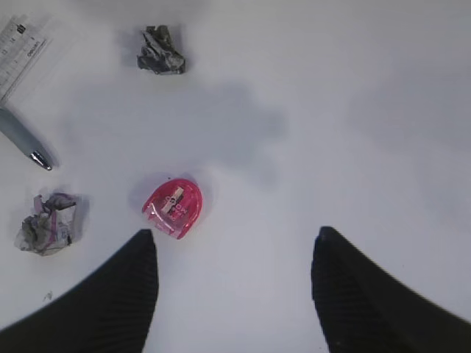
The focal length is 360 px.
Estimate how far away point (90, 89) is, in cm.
27.1
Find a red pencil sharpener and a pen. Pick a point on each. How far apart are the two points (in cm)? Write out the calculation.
Red pencil sharpener: pixel (172, 209), depth ≈ 25.9 cm
Pen: pixel (12, 128), depth ≈ 26.1 cm
Gap in the image plane ≈ 12.9 cm
Depth gap = 26.1 - 25.9 = 0.2 cm
Total distance = √(gap in the image plane² + depth gap²) = √(12.9² + 0.2²) = 12.9 cm
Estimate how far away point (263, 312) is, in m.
0.276
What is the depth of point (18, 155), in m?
0.268
